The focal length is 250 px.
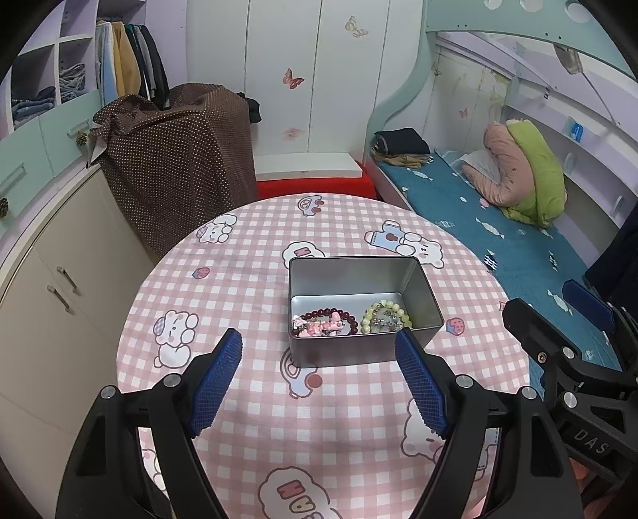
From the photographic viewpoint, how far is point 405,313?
296 mm

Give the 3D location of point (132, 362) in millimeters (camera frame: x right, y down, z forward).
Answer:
(-229, 115, 219)

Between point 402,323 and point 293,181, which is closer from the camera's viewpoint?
point 402,323

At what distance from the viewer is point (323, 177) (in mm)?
1331

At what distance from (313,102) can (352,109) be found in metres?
0.26

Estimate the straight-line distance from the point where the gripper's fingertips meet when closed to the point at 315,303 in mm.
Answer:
172

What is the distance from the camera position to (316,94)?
1230mm

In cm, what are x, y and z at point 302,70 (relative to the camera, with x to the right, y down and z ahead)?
(-10.3, -115.1, 110.1)

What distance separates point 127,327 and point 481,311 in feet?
1.63

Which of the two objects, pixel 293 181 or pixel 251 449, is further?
pixel 293 181

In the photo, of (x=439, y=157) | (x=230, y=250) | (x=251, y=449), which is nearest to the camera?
(x=251, y=449)

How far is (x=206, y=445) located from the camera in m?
0.17

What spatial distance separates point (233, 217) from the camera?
1.383 ft

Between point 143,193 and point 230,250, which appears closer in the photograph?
point 230,250

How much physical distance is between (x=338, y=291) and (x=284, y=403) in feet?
0.49

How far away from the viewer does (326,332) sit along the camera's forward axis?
270 millimetres

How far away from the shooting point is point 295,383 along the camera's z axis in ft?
0.77

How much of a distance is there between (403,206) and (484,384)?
1.04 metres

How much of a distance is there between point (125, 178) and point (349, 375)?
0.98 m

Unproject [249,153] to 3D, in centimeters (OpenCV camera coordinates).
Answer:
(-34.0, -54.6, 105.9)

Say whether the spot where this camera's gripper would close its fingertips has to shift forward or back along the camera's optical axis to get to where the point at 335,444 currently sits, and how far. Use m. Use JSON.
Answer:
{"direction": "forward", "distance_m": 0.058}

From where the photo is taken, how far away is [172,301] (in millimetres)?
288

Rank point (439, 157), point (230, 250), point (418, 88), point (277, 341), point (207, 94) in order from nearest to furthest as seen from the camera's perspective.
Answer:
point (277, 341)
point (230, 250)
point (207, 94)
point (418, 88)
point (439, 157)

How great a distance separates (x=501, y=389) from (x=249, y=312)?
0.33 metres

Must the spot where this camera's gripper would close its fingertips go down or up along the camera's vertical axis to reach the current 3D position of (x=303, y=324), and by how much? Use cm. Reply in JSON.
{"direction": "down", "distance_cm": 2.7}

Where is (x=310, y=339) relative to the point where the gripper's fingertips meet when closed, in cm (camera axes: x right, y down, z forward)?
(-0.8, 2.5, 6.7)

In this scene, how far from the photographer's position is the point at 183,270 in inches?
12.95
